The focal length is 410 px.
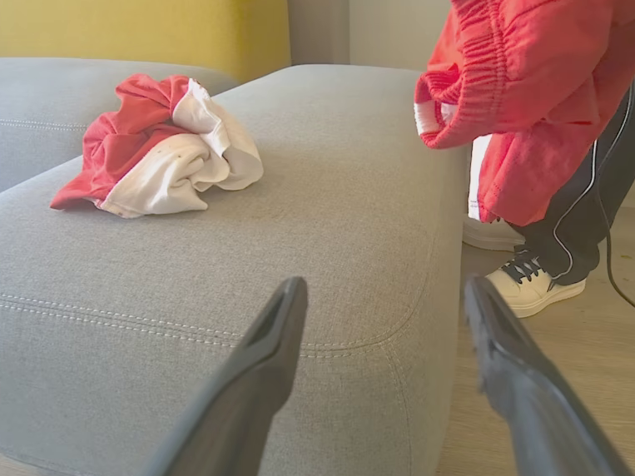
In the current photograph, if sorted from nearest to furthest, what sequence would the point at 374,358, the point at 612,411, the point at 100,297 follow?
the point at 374,358
the point at 100,297
the point at 612,411

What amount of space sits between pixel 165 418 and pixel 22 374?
0.140 meters

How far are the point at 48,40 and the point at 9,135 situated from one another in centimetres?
70.6

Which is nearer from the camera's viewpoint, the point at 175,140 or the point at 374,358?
the point at 374,358

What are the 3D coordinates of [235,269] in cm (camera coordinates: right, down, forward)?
(-6.8, 2.7, 36.6)

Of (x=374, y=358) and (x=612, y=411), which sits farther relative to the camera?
(x=612, y=411)

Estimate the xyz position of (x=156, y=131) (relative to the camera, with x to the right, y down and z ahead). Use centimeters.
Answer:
(-15.8, -10.6, 44.2)

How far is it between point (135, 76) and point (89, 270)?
0.677 ft

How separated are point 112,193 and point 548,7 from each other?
0.392m

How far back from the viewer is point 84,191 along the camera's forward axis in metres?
0.443

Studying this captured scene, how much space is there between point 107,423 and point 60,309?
108 mm

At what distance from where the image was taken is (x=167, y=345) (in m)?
0.343

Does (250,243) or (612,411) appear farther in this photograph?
(612,411)

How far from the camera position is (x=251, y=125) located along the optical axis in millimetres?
654

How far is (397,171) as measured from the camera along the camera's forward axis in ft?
1.694

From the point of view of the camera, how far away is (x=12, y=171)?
0.890 m

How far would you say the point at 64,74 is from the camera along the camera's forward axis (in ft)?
3.474

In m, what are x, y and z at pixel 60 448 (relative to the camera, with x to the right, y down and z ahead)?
(-0.255, 0.212, 0.451)

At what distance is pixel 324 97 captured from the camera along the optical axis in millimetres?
805

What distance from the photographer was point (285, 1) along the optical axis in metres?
1.331

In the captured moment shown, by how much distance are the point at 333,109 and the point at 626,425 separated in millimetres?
723

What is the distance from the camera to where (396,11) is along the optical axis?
4.917ft

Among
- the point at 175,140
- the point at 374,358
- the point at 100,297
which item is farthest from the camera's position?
the point at 175,140
